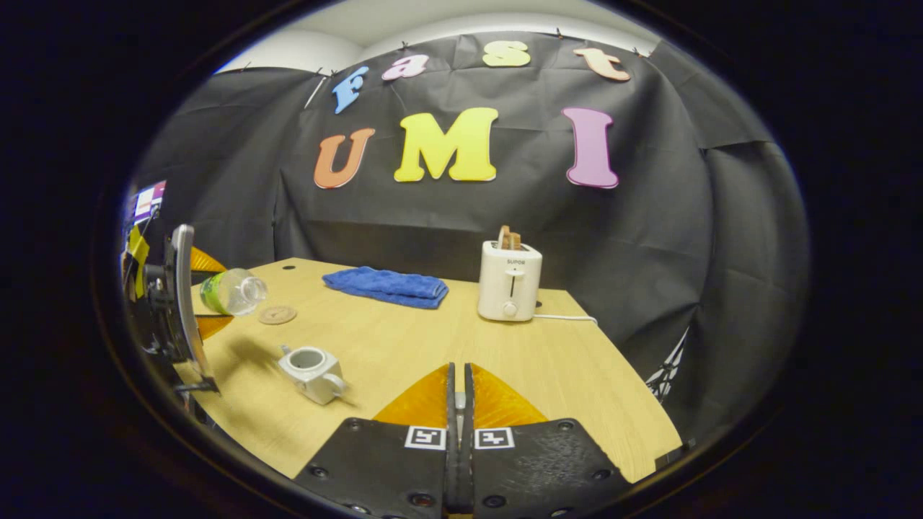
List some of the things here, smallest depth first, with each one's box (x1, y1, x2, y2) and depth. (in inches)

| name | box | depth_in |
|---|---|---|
| white mug | [278, 346, 348, 405] | 7.2 |
| round wooden coaster | [259, 306, 297, 325] | 14.1 |
| white toaster | [478, 241, 542, 321] | 18.3 |
| purple letter | [562, 107, 619, 189] | 20.8 |
| blue towel | [322, 267, 448, 309] | 22.8 |
| yellow letter | [394, 107, 498, 182] | 25.2 |
| orange letter | [314, 128, 375, 189] | 32.0 |

